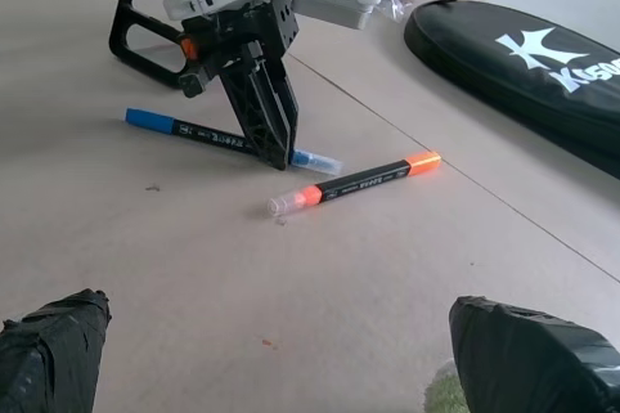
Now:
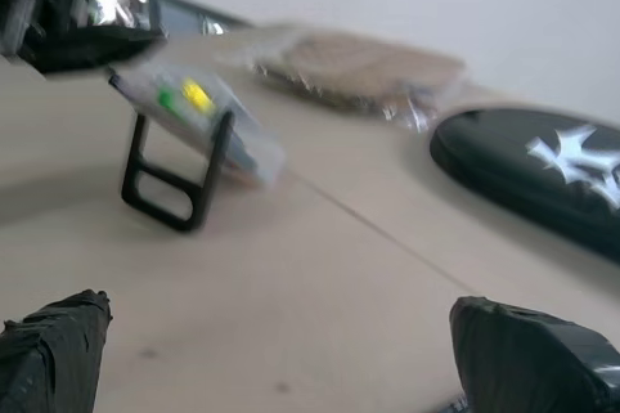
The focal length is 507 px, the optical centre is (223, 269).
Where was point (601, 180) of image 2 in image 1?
[557, 70]
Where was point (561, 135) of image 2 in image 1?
[524, 31]
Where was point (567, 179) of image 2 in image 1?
[529, 65]
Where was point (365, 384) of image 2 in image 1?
[352, 222]
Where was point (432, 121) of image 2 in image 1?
[407, 7]
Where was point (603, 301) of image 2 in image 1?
[548, 173]
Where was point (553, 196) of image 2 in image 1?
[515, 80]
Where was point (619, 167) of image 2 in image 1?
[572, 61]
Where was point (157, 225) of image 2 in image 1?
[148, 79]
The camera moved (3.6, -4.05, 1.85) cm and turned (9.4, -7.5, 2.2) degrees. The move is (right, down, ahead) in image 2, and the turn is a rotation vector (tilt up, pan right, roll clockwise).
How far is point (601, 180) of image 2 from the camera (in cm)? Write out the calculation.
In image 1: (557, 70)
Lens distortion: too large to triangulate
Estimated depth ≈ 34.6 cm
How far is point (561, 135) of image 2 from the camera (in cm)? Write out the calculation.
In image 1: (524, 31)
Lens distortion: too large to triangulate
Estimated depth ≈ 41.2 cm
